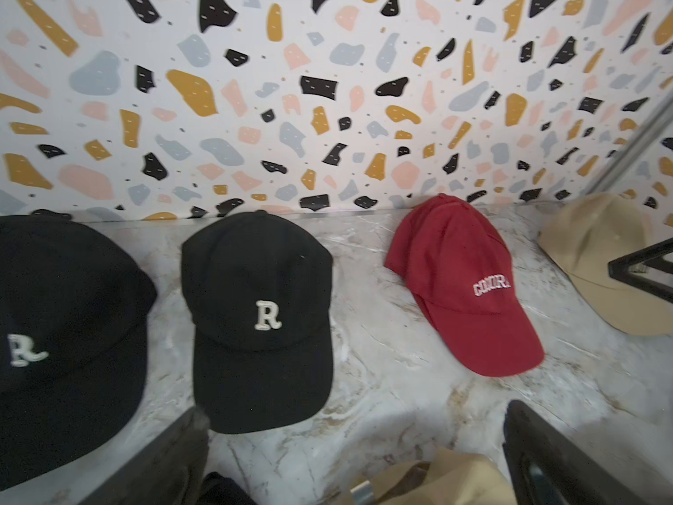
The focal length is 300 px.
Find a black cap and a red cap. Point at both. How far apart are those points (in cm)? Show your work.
Black cap: pixel (257, 267), depth: about 33.5 cm
Red cap: pixel (449, 254), depth: about 41.8 cm
Difference across the image: about 24.3 cm
Depth difference = 41.8 - 33.5 = 8.3 cm
Distance = sqrt(difference across the image^2 + depth difference^2) = sqrt(24.3^2 + 8.3^2) = 25.7 cm
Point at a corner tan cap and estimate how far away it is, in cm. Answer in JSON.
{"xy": [593, 232], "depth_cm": 52.5}
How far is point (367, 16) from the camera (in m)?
0.356
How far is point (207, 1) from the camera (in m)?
0.313
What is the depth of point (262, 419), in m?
0.309
